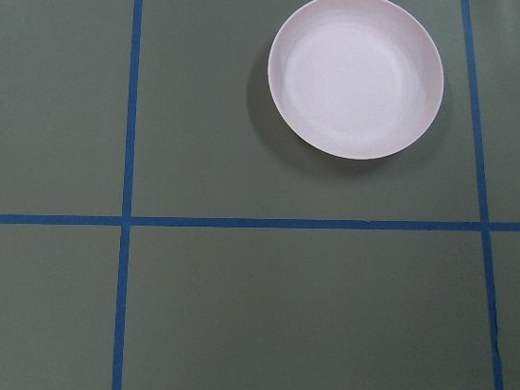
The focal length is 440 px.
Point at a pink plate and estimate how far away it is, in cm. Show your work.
Location: (355, 76)
Edge pixels: (292, 13), (417, 138)
Apparent size = sqrt((417 - 292)**2 + (138 - 13)**2) = 177 px
True size ~ 20.0 cm
Depth = focal length * true size / apparent size = 440 * 20.0 / 177 = 49.7 cm
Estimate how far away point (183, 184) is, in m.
0.49
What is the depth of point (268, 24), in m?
0.53
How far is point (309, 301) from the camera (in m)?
0.47
